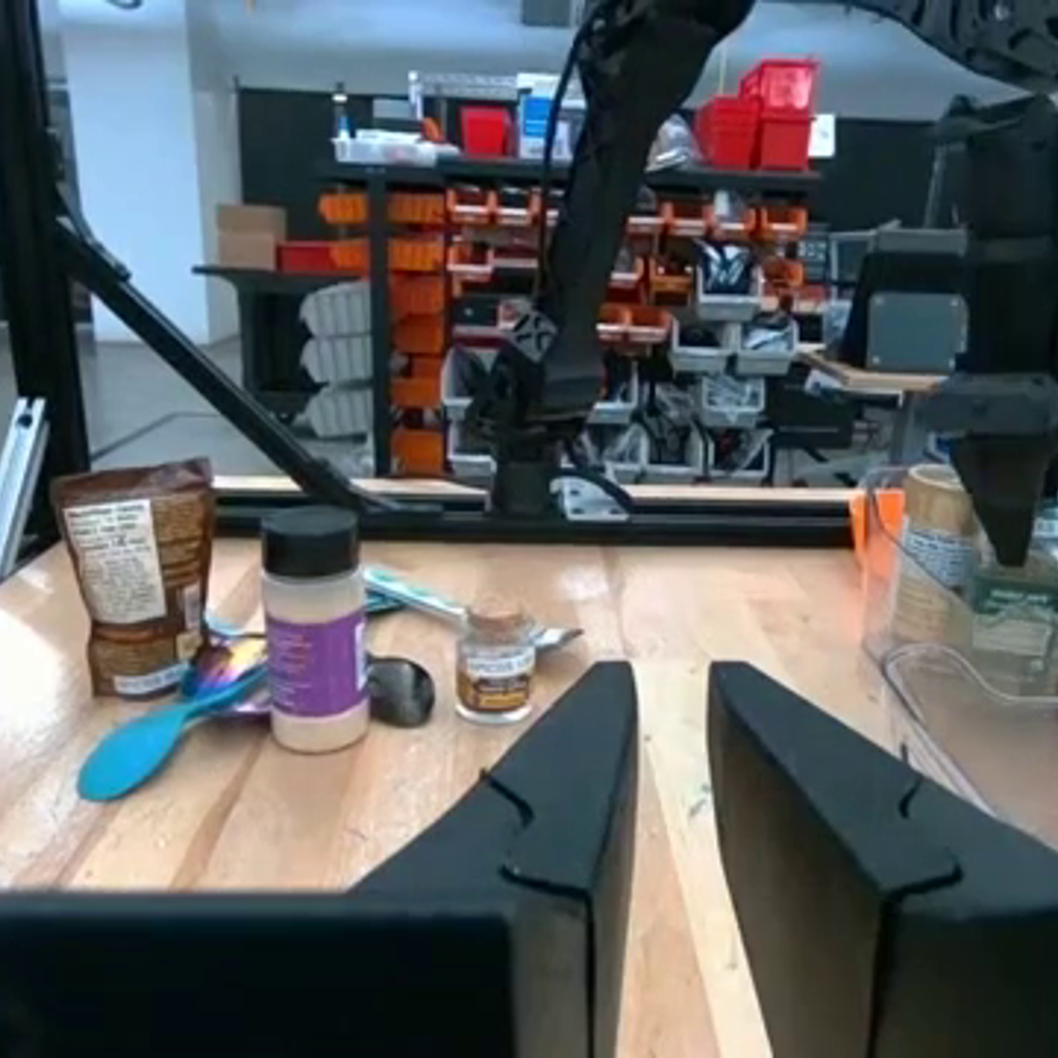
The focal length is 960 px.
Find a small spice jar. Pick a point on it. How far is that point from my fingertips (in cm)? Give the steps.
Where the fingertips would meet: pixel (668, 699), depth ≈ 10.9 cm
Small spice jar: pixel (498, 656), depth ≈ 47.2 cm
Ahead = object depth − fingertip depth = 47.2 − 10.9 = 36.3 cm
Right of the fingertips ≈ -4.9 cm
Down from the fingertips ≈ 4.1 cm
Total distance = √(ahead² + right² + down²) = √(36.3² + (-4.9)² + 4.1²) = 36.9 cm
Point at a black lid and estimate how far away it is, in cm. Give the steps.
Pixel: (310, 533)
Edge pixels: (263, 542), (357, 542)
Apparent span = 357 − 263 = 94 px
Actual span ≈ 4.1 cm
Depth = focal length × actual span ÷ apparent span = 960 × 4.1 ÷ 94 = 41.9 cm
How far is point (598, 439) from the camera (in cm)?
235.8
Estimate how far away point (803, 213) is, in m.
2.211
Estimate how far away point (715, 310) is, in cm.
221.1
